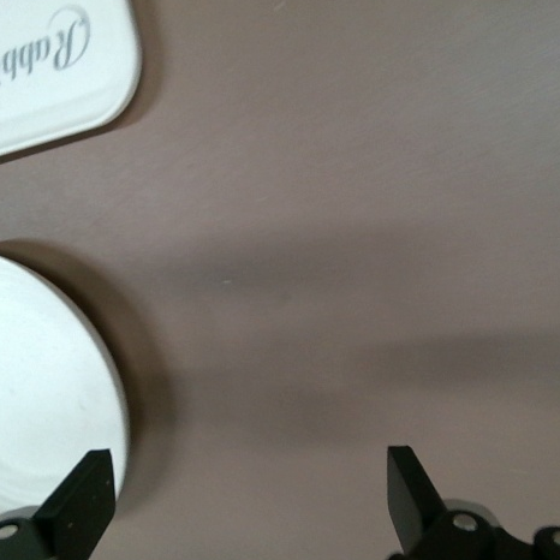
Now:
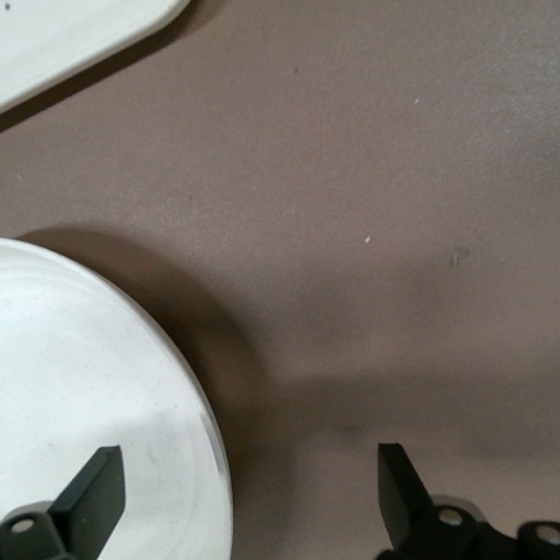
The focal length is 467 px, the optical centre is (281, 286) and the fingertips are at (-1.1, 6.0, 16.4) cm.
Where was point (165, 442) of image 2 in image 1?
[90, 396]
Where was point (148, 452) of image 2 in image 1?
[79, 402]
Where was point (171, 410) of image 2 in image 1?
[96, 375]
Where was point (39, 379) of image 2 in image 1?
[5, 344]
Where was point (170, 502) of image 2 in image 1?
[91, 437]
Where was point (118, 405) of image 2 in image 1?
[60, 368]
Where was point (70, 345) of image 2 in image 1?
[29, 324]
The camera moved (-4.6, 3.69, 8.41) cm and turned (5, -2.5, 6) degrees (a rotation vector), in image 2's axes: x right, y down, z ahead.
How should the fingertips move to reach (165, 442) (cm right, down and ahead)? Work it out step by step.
Same point in image 1: (90, 396)
Lens distortion: small
Without the rotation = (90, 396) rotated by (-5, 2.5, -6) degrees = (123, 457)
Shift in x = 123 - 165 = -42 px
Pixels from centre = 123 - 281 = -158 px
Depth = (focal length * move right - pixels from centre * move ahead) / shift = (467 * (-4.6) - (-158) * 8.41) / (-42) = (-2148.2 - (-1328.78)) / (-42) = -819.42 / (-42) = 19.5 cm
Right of the camera = (x - centre x) * depth / focal length = (165 - 281) * 19.5 / 467 = -4.8 cm
Down from the camera = (y - centre y) * depth / focal length = (442 - 286) * 19.5 / 467 = 6.5 cm
From the fingertips = (right, down, depth) - fingertips = (-4.8, 6.5, 19.5) - (-1.1, 6.0, 16.4) = (-3.7, 0.5, 3.1) cm
If I closed now, would that point be between the fingertips? no
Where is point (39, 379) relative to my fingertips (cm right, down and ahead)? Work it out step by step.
Same point in image 1: (5, 344)
Lens distortion: small
Without the rotation = (5, 344) rotated by (-5, 2.5, -6) degrees = (37, 411)
Shift in y = 411 - 379 = 32 px
Pixels from centre = 411 - 286 = 125 px
Depth = (focal length * move down - pixels from centre * move ahead) / shift = (467 * 3.69 - 125 * 8.41) / 32 = (1723.23 - 1051.25) / 32 = 671.98 / 32 = 21.0 cm
Right of the camera: about -11.1 cm
Down from the camera: about 4.2 cm
From the fingertips = (right, down, depth) - fingertips = (-11.1, 4.2, 21.0) - (-1.1, 6.0, 16.4) = (-10.0, -1.8, 4.6) cm
If I closed now, would that point be between the fingertips? no
